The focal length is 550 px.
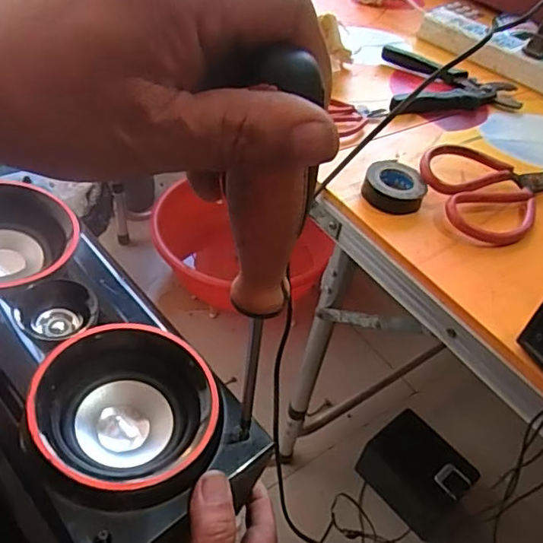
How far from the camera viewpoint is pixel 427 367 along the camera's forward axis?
99.1 cm

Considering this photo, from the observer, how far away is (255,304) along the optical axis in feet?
0.765

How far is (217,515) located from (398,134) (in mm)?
410

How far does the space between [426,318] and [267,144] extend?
30.8cm

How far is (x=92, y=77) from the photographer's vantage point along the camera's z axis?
15.5cm

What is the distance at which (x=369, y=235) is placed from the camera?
0.455 m

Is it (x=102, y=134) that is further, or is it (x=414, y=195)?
(x=414, y=195)

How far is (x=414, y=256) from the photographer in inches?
17.05

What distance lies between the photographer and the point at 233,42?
0.564 feet

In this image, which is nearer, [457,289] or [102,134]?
[102,134]

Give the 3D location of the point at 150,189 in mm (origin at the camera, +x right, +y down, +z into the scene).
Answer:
(-280, -189, 1270)

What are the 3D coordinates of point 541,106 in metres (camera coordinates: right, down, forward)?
(0.312, -0.190, 0.634)

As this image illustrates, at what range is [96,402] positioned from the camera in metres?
0.322

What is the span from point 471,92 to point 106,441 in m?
0.541

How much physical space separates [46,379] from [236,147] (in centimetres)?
19.7

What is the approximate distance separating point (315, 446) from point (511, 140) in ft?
1.813

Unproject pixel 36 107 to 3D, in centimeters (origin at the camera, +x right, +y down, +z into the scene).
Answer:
(-6.8, -4.8, 16.0)

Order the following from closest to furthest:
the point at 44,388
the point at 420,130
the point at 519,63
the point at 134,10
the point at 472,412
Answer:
the point at 134,10 → the point at 44,388 → the point at 420,130 → the point at 519,63 → the point at 472,412

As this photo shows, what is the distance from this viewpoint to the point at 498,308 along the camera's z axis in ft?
1.320

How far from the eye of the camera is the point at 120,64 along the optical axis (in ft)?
0.509

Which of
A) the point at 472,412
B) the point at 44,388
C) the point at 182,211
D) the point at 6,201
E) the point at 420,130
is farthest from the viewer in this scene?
the point at 182,211

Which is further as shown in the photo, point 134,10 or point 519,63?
point 519,63

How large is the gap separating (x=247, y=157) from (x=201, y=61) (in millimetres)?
33
